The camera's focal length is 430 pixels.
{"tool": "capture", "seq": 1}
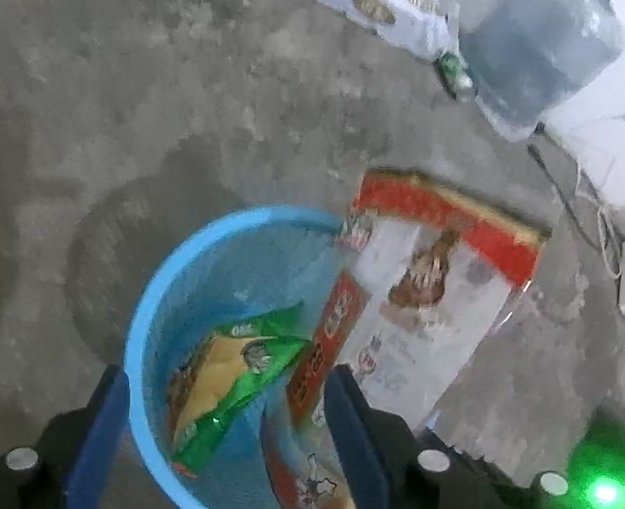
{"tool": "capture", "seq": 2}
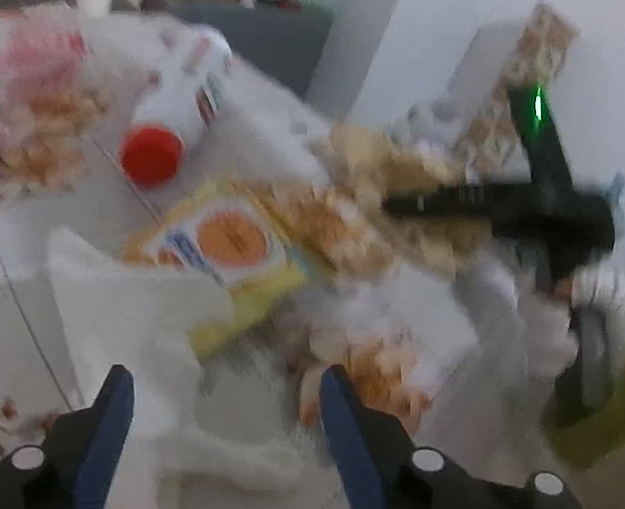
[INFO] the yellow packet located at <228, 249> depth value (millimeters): 222
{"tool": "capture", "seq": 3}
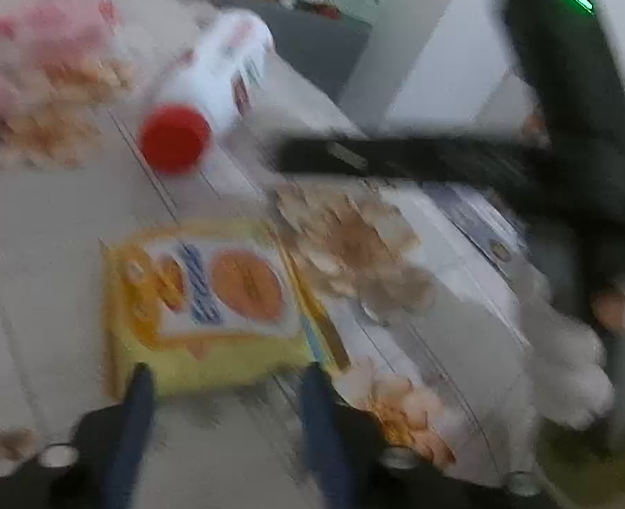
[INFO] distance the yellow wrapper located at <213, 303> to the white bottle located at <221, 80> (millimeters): 145
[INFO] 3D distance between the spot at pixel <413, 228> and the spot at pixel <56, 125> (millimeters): 262
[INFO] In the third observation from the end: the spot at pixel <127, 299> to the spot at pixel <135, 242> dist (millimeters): 71
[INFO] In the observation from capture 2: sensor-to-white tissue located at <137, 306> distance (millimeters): 170
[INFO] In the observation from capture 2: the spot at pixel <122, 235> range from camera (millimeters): 242
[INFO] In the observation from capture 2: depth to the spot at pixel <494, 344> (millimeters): 310
